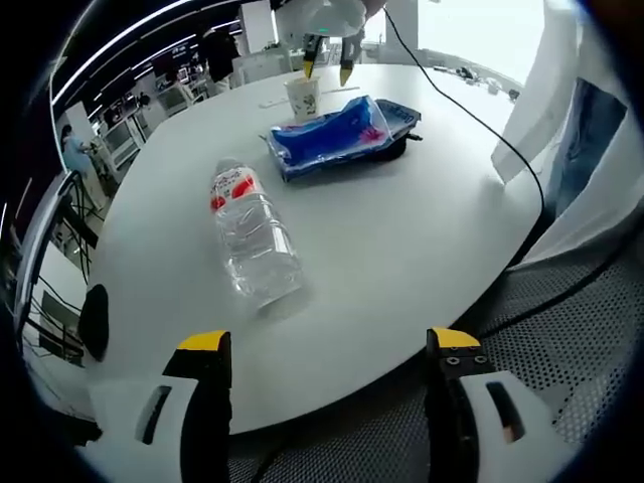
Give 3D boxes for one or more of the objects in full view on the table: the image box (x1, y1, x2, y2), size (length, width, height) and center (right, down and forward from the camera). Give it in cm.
- clear plastic bottle: [210, 159, 303, 308], [14.2, 4.9, 5.6], [-6.5, -2.0, 17.8] cm

